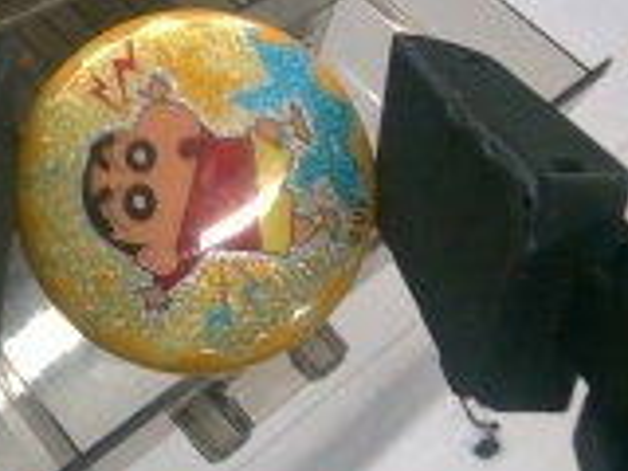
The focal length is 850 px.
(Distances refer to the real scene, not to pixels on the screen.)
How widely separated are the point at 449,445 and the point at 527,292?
0.568ft

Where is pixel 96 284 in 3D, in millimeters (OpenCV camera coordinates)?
(-26, 6, 100)

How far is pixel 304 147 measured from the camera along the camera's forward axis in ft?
0.347

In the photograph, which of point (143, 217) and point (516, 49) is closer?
point (143, 217)

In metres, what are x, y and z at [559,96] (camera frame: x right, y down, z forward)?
(0.053, -0.031, 0.201)

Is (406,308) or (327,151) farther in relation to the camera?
(406,308)

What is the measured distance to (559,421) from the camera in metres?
0.265

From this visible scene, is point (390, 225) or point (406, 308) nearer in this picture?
point (390, 225)

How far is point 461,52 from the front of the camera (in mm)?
109

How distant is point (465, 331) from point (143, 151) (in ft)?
0.136

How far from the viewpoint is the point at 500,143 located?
8.9 centimetres

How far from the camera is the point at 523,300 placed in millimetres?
88

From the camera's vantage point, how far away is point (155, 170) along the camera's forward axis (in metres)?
0.100

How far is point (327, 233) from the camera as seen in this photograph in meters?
0.107

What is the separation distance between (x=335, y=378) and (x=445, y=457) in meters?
0.036

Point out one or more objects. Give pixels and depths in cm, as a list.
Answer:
- round badge (198, 190): 10.1 cm

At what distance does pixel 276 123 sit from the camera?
10.5 centimetres

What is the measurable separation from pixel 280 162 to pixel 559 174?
3.4 centimetres
